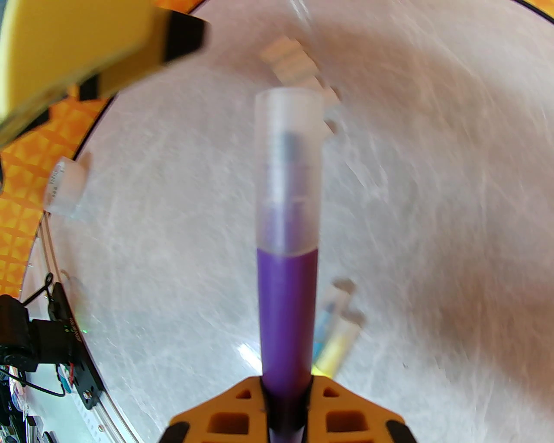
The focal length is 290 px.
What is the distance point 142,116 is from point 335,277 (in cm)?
32.6

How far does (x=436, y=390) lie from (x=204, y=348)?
17.6 cm

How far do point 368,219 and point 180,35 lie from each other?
0.517 feet

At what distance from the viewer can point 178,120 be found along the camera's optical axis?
293mm

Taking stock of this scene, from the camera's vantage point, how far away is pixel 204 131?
0.269 meters

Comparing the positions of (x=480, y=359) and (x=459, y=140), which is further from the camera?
(x=459, y=140)

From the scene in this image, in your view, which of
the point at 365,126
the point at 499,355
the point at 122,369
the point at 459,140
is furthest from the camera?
the point at 122,369

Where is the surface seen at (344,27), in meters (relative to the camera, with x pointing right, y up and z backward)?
(0.067, 0.218, -0.233)

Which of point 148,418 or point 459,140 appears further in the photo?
point 148,418

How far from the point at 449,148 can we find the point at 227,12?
37.3 cm

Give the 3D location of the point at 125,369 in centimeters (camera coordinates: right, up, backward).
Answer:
(-16.4, -13.9, -25.0)

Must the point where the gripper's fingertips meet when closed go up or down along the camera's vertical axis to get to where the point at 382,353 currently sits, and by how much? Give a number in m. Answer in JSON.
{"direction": "down", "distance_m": 0.024}

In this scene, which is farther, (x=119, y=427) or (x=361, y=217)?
(x=119, y=427)

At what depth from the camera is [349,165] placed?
20.2 cm

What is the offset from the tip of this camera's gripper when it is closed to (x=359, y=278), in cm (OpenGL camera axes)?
(4.9, 2.3, -9.3)

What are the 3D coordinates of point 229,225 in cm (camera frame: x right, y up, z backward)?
(-4.1, 1.0, -23.2)

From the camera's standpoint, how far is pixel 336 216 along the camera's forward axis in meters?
0.198

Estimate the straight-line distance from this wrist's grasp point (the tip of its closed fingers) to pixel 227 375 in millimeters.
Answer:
134

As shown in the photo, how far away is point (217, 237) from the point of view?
0.234m

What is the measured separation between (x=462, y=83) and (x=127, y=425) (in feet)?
1.547

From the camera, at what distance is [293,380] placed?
72mm

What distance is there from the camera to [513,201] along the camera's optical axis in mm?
146

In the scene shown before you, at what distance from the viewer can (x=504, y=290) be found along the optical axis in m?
0.140

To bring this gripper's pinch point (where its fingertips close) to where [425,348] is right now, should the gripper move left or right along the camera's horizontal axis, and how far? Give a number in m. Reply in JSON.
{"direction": "right", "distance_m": 0.088}

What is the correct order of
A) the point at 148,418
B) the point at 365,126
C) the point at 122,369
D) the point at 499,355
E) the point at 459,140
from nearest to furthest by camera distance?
the point at 499,355 < the point at 459,140 < the point at 365,126 < the point at 148,418 < the point at 122,369

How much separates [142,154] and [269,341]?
31.3cm

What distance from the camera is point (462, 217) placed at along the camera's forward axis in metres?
0.162
